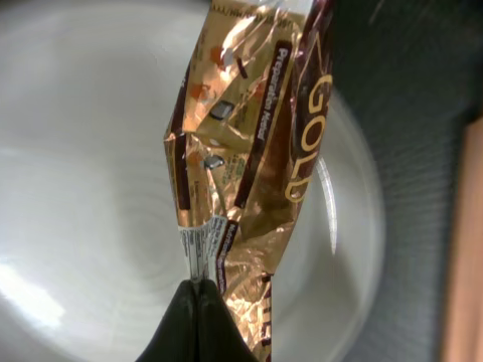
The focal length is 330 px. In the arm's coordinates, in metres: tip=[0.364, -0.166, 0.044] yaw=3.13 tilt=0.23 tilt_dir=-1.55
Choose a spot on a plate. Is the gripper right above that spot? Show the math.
Plate: pixel (33, 270)
Where the gripper would land: (199, 237)
Error right in the image ≈ -0.074 m
Error up in the image ≈ -0.018 m
Image right, in the arm's axes = (cos(yaw), sin(yaw)) = (cos(3.13), sin(3.13)) = (-1.000, 0.012)
Image up, in the arm's axes = (-sin(yaw), cos(yaw)) = (-0.012, -1.000)
Move = error right × image right + error up × image up = -0.074 × (-1.000, 0.012) + (-0.018) × (-0.012, -1.000) = (0.074, 0.017) m
Goal = tip + move = (0.364, -0.166) + (0.074, 0.017) = (0.438, -0.149) m
Length of the move = √(0.074² + 0.017²) = 0.076 m
Lined up (within 0.02 m)? 0.076 ≥ 0.02, so no
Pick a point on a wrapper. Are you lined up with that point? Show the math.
Wrapper: pixel (246, 129)
Where the gripper would land: (199, 237)
Error right in the image ≈ 0.013 m
Error up in the image ≈ 0.048 m
Image right, in the arm's axes = (cos(yaw), sin(yaw)) = (cos(3.13), sin(3.13)) = (-1.000, 0.012)
Image up, in the arm's axes = (-sin(yaw), cos(yaw)) = (-0.012, -1.000)
Move = error right × image right + error up × image up = 0.013 × (-1.000, 0.012) + 0.048 × (-0.012, -1.000) = (-0.014, -0.048) m
Goal = tip + move = (0.364, -0.166) + (-0.014, -0.048) = (0.350, -0.214) m
Length of the move = √((-0.014)² + (-0.048)²) = 0.050 m
Lined up (within 0.02 m)? 0.050 ≥ 0.02, so no
